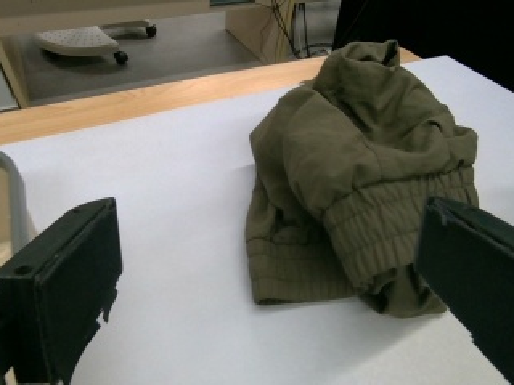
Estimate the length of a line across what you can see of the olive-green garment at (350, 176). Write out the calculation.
Real size ≈ 16.4 cm
Endpoints: (257, 171), (472, 183)
Size in the image = √((472 − 257)² + (183 − 171)²) = 215 px
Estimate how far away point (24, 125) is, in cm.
41.0
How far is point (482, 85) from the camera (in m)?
0.52
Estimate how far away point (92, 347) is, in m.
0.23
